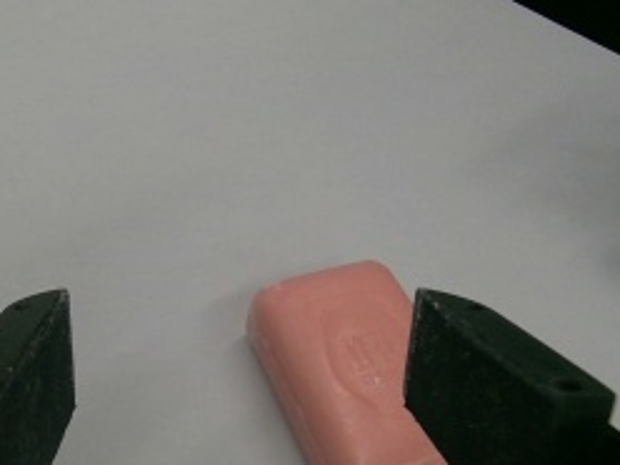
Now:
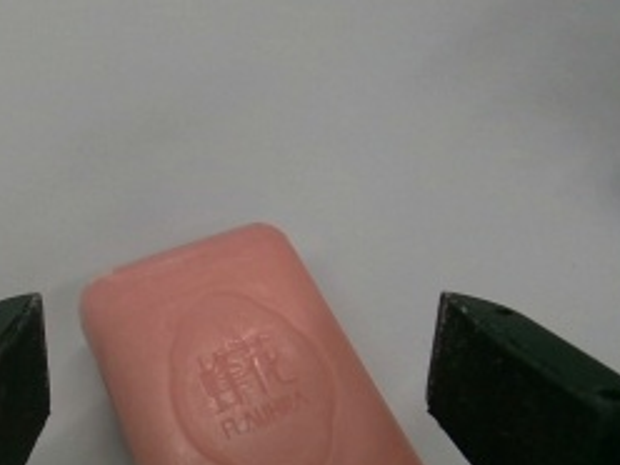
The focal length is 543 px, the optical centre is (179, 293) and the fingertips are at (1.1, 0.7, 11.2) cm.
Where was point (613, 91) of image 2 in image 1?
[601, 195]
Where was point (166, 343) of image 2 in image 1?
[321, 327]
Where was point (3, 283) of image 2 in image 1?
[178, 293]
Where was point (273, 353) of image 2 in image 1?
[391, 339]
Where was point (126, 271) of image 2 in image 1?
[289, 282]
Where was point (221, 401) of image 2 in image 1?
[361, 364]
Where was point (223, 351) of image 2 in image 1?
[359, 335]
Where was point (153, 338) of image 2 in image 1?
[313, 324]
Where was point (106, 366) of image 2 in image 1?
[279, 341]
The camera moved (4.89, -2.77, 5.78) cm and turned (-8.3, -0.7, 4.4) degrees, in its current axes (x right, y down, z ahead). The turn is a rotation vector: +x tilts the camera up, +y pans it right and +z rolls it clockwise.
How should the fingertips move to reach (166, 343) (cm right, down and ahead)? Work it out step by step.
Same point in image 1: (321, 327)
Lens distortion: small
Corrected for the turn = (321, 327) rotated by (8.3, 0.7, -4.4) degrees = (328, 237)
Parallax in x = 328 − 166 = 162 px
Pixels from centre = 328 − 179 = 149 px
Depth = (focal length × move right − pixels from centre × move ahead) ÷ parallax = (543 × 4.89 − 149 × 5.78) ÷ 162 = (2655.27 − 861.22) ÷ 162 = 1794.05 ÷ 162 = 11.1 cm
Right of the camera = (x − centre x) × depth ÷ focal length = (166 − 179) × 11.1 ÷ 543 = -0.3 cm
Down from the camera = (y − centre y) × depth ÷ focal length = (343 − 293) × 11.1 ÷ 543 = 1.0 cm
From the fingertips = (right, down, depth) − fingertips = (-0.3, 1.0, 11.1) − (1.1, 0.7, 11.2) = (-1.4, 0.3, -0.1) cm
Between the fingers? yes
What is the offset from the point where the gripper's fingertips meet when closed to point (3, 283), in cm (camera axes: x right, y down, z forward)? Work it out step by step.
Same point in image 1: (178, 293)
Lens distortion: small
Corrected for the turn = (178, 293) rotated by (8.3, 0.7, -4.4) degrees = (182, 214)
Parallax in x = 182 − 3 = 179 px
Pixels from centre = 182 − 179 = 3 px
Depth = (focal length × move right − pixels from centre × move ahead) ÷ parallax = (543 × 4.89 − 3 × 5.78) ÷ 179 = (2655.27 − 17.34) ÷ 179 = 2637.93 ÷ 179 = 14.7 cm
Right of the camera = (x − centre x) × depth ÷ focal length = (3 − 179) × 14.7 ÷ 543 = -4.8 cm
Down from the camera = (y − centre y) × depth ÷ focal length = (283 − 293) × 14.7 ÷ 543 = -0.3 cm
From the fingertips = (right, down, depth) − fingertips = (-4.8, -0.3, 14.7) − (1.1, 0.7, 11.2) = (-5.9, -1.0, 3.5) cm
Between the fingers? no
